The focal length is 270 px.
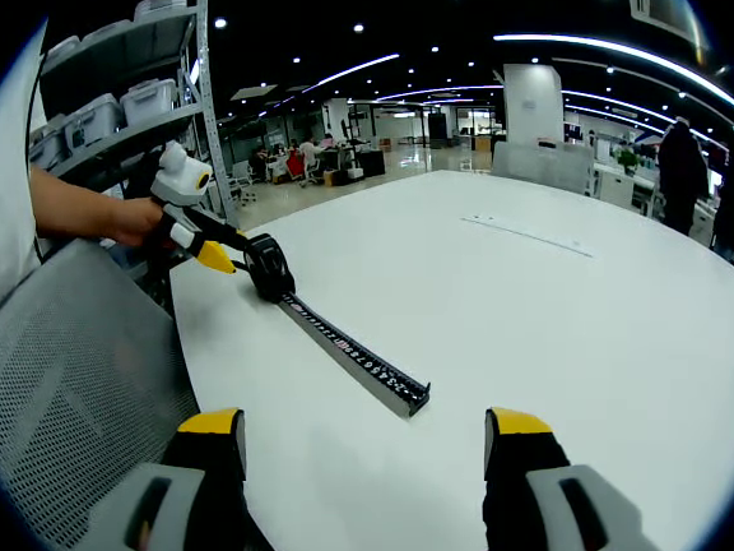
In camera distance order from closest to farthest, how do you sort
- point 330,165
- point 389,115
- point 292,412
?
point 292,412 < point 330,165 < point 389,115

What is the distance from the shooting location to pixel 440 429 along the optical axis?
18.1 cm

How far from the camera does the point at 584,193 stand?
0.804 metres

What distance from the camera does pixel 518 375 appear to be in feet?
0.688

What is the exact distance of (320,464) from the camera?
0.165 m

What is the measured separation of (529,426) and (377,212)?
2.078 feet

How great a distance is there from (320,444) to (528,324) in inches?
9.75

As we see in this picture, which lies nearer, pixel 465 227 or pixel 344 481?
pixel 344 481

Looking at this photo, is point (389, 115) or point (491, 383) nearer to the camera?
point (491, 383)

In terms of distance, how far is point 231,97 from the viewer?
4.259 metres

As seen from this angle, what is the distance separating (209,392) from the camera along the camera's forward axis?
0.231 meters

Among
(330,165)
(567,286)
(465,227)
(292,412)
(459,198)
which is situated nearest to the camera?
(292,412)

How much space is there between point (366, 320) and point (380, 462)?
16.9 cm

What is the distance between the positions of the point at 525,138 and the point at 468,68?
214.5 cm

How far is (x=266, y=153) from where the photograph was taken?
17.716ft

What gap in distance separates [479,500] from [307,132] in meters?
6.818

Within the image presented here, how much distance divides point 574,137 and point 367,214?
601.3 cm

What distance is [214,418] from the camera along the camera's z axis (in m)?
0.072

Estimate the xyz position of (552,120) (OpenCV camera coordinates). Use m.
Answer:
(3.767, -3.210, 3.857)

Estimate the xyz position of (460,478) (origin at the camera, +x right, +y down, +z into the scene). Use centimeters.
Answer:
(6.6, 14.2, 14.1)

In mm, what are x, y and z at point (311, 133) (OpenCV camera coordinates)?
(-1316, -3406, 5723)

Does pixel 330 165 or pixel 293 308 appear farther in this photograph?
pixel 330 165

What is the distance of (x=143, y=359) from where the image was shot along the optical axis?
21.6 centimetres
